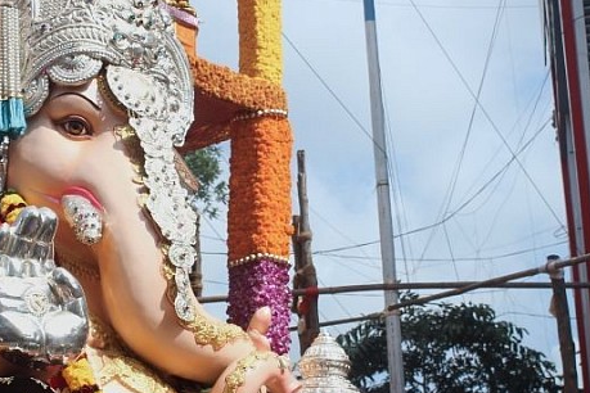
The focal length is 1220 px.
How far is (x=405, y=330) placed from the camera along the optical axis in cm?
1057

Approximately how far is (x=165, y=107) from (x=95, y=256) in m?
0.59

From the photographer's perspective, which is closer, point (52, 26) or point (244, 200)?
point (52, 26)

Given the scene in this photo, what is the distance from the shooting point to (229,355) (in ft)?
13.0

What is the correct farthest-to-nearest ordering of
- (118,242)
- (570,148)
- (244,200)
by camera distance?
(570,148)
(244,200)
(118,242)

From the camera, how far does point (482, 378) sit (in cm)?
1037

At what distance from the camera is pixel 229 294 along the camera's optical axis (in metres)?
5.71

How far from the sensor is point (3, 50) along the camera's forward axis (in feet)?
13.0

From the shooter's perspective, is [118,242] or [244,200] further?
[244,200]

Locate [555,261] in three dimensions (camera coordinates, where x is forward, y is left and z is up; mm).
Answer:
(7116, -1488, -372)

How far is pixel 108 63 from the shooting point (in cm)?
401

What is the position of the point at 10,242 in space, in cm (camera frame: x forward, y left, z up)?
(319, 76, -12)

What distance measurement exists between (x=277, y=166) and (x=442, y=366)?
16.7 feet

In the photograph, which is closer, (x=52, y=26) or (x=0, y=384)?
(x=0, y=384)

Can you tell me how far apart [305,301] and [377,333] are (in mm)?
2974

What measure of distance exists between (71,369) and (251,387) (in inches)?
23.9

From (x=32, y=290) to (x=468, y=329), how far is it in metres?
7.68

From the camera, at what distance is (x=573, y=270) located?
8637mm

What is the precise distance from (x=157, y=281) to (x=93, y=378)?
0.39 metres

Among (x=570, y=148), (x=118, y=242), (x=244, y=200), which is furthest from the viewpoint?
(x=570, y=148)

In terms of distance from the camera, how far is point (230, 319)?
18.8ft

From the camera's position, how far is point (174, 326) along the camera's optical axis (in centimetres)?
384

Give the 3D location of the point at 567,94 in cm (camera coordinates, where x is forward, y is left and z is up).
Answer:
(930, -203, 76)
